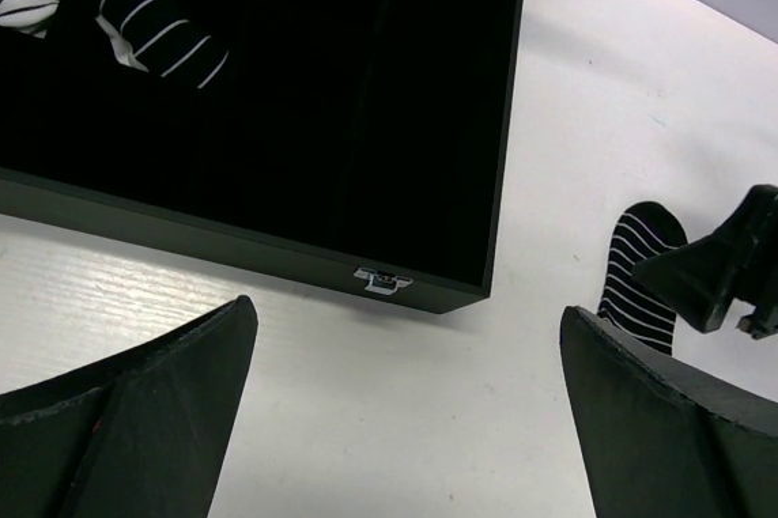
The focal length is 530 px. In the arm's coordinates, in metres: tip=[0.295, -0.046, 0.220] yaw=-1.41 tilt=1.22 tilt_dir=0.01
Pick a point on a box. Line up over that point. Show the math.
Box: pixel (340, 167)
Going straight down, the gripper lands at: (291, 371)
Error right in the image ~ 0.018 m
Error up in the image ~ 0.133 m
Image right, in the arm's axes = (cos(yaw), sin(yaw)) = (cos(-1.41), sin(-1.41)) = (0.160, -0.987)
Image up, in the arm's axes = (-sin(yaw), cos(yaw)) = (0.987, 0.160)
Move = error right * image right + error up * image up = 0.018 * (0.160, -0.987) + 0.133 * (0.987, 0.160) = (0.134, 0.004) m
Target = tip + move = (0.295, -0.046) + (0.134, 0.004) = (0.429, -0.042) m
Length of the move = sqrt(0.134**2 + 0.004**2) = 0.134 m
Lined up to begin with (within 0.02 m)? 0.134 >= 0.02, so no
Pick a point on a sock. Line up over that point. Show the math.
Sock: pixel (153, 37)
Going straight down, the gripper lands at: (291, 371)
Error right in the image ~ -0.103 m
Error up in the image ~ 0.178 m
Image right, in the arm's axes = (cos(yaw), sin(yaw)) = (cos(-1.41), sin(-1.41)) = (0.160, -0.987)
Image up, in the arm's axes = (-sin(yaw), cos(yaw)) = (0.987, 0.160)
Move = error right * image right + error up * image up = -0.103 * (0.160, -0.987) + 0.178 * (0.987, 0.160) = (0.159, 0.130) m
Target = tip + move = (0.295, -0.046) + (0.159, 0.130) = (0.454, 0.084) m
Length of the move = sqrt(0.159**2 + 0.130**2) = 0.205 m
Lined up to begin with (within 0.02 m)? 0.205 >= 0.02, so no
